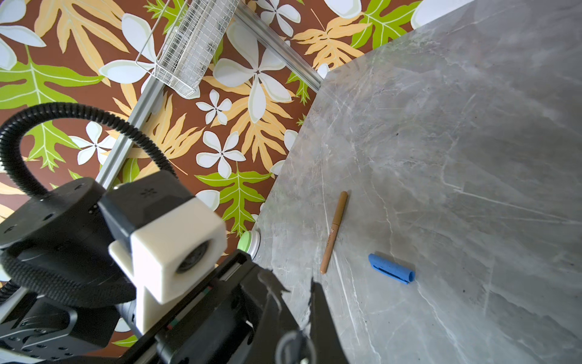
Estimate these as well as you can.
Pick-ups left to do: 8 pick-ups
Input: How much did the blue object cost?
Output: I can't tell its price from a photo.
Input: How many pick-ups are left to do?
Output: 8 pick-ups
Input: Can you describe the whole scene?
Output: A black robot gripper with a white part mounted on it reaches over a grey marbled surface, where small objects are lying. Beyond the surface is a brown background with a bold pattern of white flowers and green and tan leaves. A metal rail and a white rack can also be seen near the top.
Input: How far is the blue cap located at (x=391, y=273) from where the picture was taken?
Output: Approx. 0.253 meters.
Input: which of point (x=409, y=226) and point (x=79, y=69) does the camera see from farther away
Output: Point (x=79, y=69).
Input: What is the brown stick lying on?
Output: The grey marbled surface.
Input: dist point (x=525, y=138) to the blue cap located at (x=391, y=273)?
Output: Approx. 0.191 meters.
